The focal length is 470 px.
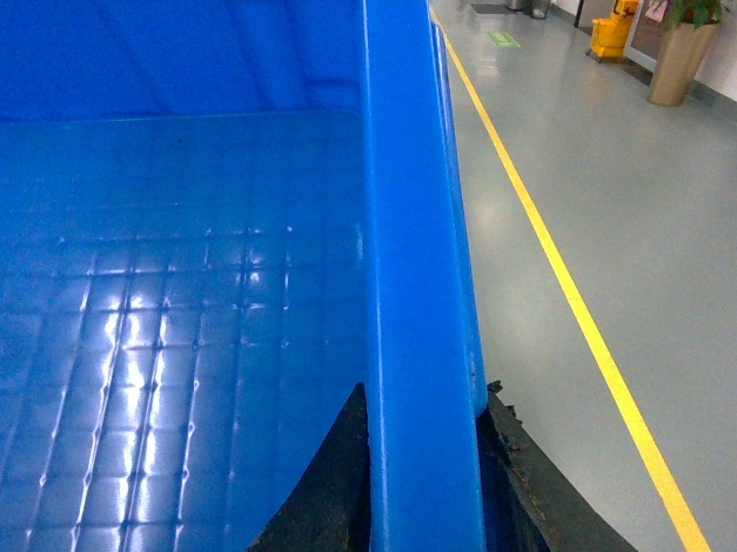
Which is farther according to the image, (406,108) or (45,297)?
(45,297)

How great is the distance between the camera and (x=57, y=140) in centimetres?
29.7

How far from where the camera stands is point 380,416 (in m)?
0.070

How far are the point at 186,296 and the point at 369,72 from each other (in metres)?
0.190

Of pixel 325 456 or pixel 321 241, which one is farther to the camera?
pixel 321 241

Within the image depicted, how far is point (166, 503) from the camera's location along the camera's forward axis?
0.210 metres

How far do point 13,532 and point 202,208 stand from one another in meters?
0.177

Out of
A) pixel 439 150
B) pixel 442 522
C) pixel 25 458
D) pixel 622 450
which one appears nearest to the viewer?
pixel 442 522

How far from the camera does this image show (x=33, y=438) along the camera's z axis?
0.226 meters

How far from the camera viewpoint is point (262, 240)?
26.0cm

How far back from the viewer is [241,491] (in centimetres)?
21.1

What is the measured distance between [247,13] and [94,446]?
8.75 inches

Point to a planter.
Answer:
(678, 47)

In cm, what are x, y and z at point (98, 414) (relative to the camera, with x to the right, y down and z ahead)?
(-13.1, 6.7, 22.7)

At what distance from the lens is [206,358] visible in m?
0.236

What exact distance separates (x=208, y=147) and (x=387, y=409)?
0.856ft

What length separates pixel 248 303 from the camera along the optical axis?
24.6 cm

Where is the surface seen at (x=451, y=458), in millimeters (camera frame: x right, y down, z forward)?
(12, 27, 68)
